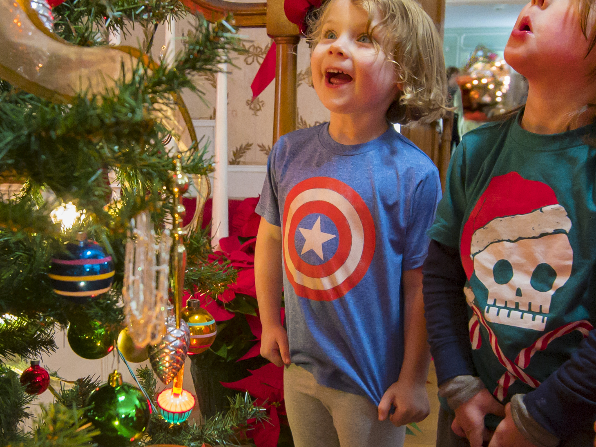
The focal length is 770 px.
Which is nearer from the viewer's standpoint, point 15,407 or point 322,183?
point 15,407

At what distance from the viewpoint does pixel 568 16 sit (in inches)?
39.1

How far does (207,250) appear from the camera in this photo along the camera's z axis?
34.9 inches

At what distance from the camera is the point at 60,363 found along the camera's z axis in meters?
2.00

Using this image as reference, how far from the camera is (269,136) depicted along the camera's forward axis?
108 inches

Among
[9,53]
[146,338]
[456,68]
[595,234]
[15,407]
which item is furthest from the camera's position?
[456,68]

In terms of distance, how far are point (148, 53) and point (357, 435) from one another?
74 cm

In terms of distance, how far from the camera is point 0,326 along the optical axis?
77cm

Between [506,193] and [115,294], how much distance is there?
1.69 feet

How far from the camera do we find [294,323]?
1222 mm

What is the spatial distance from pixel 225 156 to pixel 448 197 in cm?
35

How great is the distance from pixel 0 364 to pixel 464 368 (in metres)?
0.60

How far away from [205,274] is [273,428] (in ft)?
2.27

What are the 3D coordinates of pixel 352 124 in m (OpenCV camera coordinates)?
(0.08, -0.15, 1.22)

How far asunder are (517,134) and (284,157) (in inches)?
15.5

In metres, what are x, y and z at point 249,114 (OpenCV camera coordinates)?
(-0.18, -0.37, 2.75)

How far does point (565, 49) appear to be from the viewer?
0.99 m

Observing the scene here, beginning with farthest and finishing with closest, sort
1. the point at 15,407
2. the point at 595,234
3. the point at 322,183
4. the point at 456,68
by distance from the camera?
1. the point at 456,68
2. the point at 322,183
3. the point at 595,234
4. the point at 15,407

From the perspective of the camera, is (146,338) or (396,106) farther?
(396,106)

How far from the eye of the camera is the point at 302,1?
1.32 m

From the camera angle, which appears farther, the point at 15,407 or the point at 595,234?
the point at 595,234

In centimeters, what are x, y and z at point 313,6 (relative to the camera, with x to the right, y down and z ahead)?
(2, -35, 133)

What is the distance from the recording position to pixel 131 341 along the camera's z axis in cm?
72
